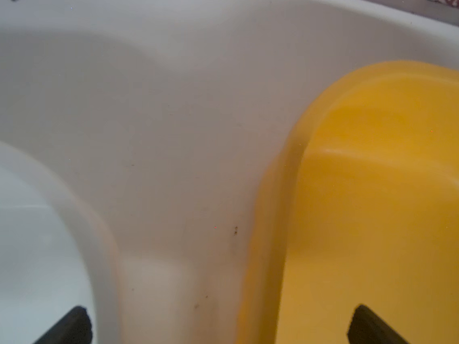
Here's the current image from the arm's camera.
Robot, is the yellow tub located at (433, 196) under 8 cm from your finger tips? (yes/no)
No.

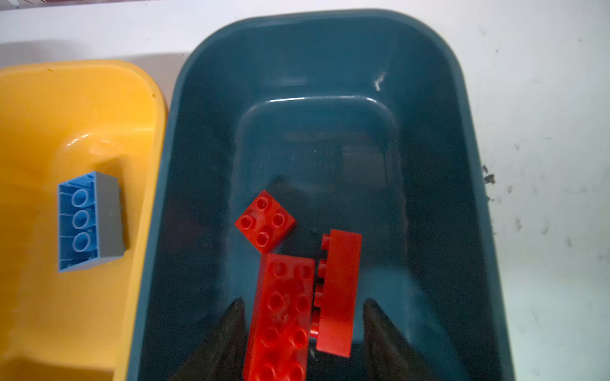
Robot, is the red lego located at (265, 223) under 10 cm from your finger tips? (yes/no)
Yes.

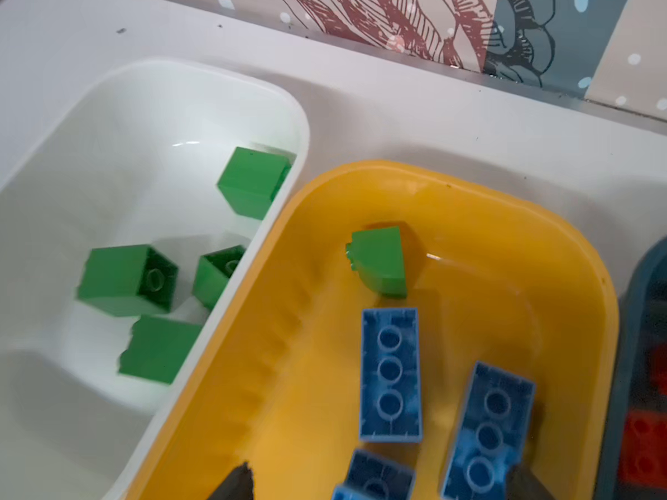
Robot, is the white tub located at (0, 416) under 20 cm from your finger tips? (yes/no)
No.

